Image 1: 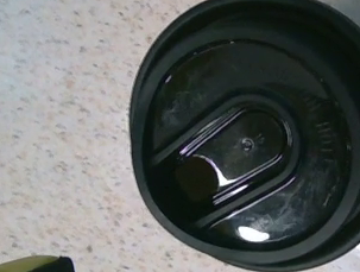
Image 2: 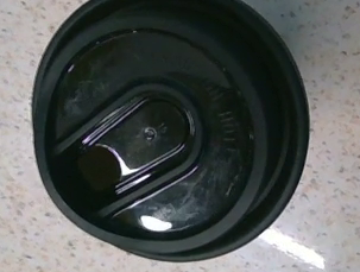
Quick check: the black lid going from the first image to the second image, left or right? left
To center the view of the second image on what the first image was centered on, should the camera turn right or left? left
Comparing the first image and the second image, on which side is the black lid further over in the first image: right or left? right
